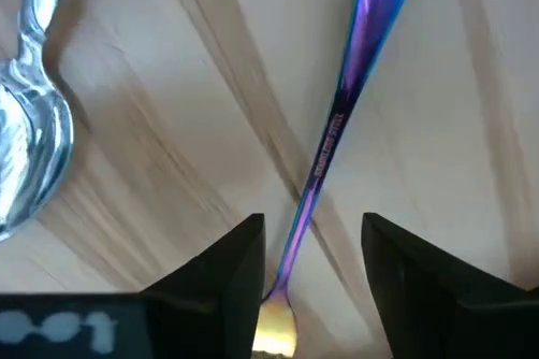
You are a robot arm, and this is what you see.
Question: If my eyes are on the purple-handled utensil at column 343, row 123 and I'm where the camera is, should I glance left or right to spot the spoon at column 4, row 156?
Answer: left

Question: If something were placed exactly halfway between the spoon at column 4, row 156 and the purple-handled utensil at column 343, row 123, would it appear to the left of the spoon at column 4, row 156?
Answer: no

